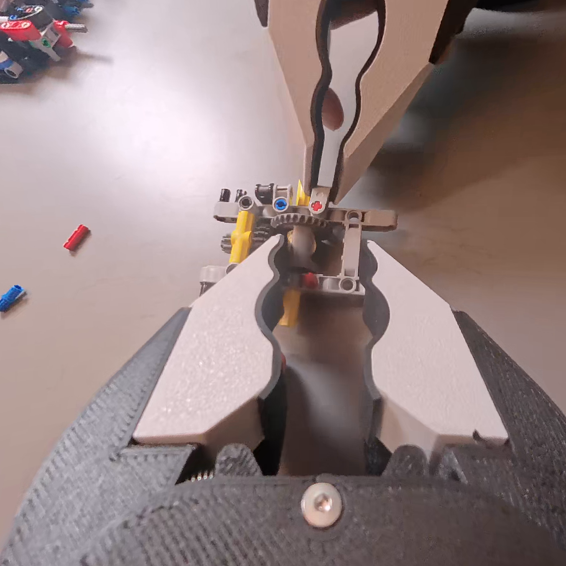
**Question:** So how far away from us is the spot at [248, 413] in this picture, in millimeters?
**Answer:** 70 millimeters

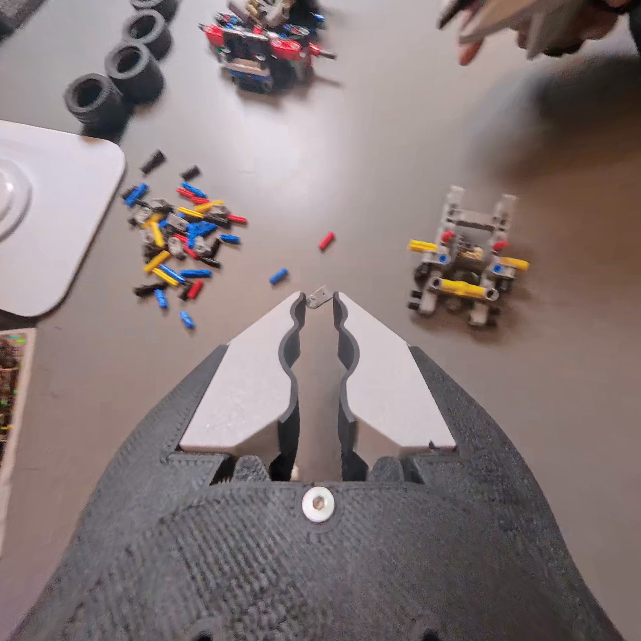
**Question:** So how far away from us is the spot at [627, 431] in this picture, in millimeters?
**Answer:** 162 millimeters

